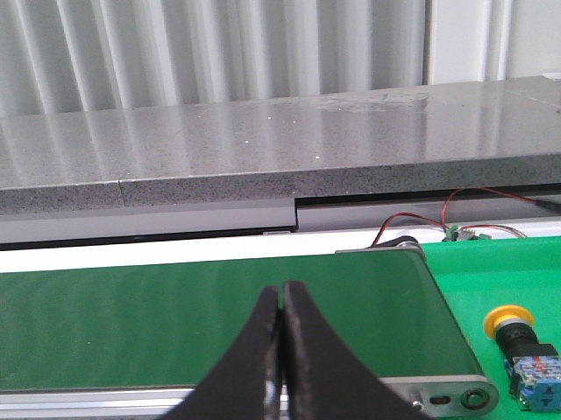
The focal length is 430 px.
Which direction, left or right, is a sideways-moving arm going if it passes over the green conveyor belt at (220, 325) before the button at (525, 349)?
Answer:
Right
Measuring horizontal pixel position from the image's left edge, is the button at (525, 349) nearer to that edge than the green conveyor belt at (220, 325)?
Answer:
No
